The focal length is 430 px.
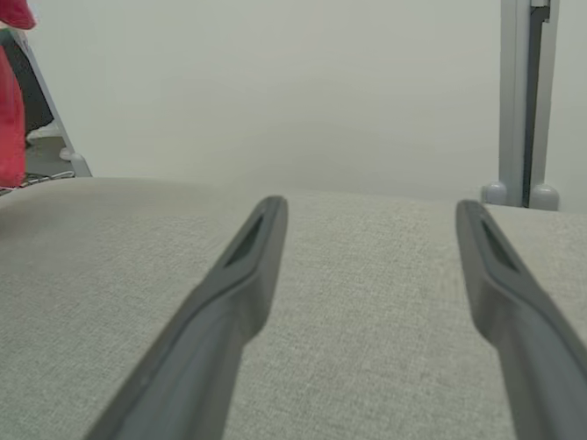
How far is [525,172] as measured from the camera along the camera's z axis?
0.581 metres

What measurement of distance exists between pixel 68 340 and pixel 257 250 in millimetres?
243

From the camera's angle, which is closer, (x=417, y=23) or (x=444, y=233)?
(x=444, y=233)

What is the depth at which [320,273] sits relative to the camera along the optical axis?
0.291 m

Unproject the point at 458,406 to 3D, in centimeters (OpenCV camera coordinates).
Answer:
(7.3, 8.4, 18.5)

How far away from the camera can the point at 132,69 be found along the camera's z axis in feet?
2.830

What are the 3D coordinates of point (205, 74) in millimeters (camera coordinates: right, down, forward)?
(-152, -258, 776)

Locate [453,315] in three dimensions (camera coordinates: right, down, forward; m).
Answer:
(0.088, 0.054, 0.230)

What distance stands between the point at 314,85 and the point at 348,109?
67mm

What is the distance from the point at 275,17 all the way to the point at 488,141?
37.3 cm

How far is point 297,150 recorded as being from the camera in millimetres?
762

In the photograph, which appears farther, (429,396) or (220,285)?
(429,396)

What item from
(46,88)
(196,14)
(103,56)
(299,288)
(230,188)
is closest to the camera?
(299,288)

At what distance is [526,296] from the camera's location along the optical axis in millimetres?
71

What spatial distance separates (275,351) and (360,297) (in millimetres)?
59

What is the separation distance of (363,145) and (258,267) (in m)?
0.624

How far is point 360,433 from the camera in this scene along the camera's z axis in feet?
0.612

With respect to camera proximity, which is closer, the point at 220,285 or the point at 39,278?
the point at 220,285

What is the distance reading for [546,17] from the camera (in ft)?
1.498

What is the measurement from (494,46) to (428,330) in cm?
43.7

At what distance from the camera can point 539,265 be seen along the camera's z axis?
25.2 centimetres

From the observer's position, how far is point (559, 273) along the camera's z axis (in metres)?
0.243

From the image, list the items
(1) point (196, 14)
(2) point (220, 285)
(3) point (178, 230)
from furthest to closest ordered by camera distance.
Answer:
(1) point (196, 14) > (3) point (178, 230) > (2) point (220, 285)
